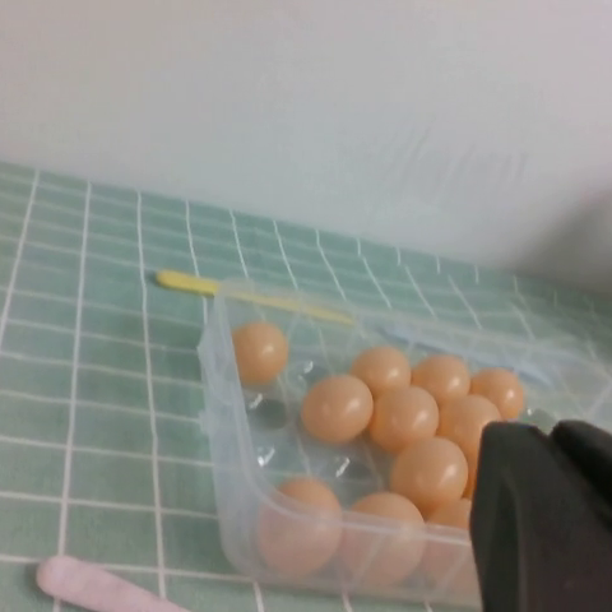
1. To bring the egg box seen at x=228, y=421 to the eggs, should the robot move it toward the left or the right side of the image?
right
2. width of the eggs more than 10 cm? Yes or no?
no
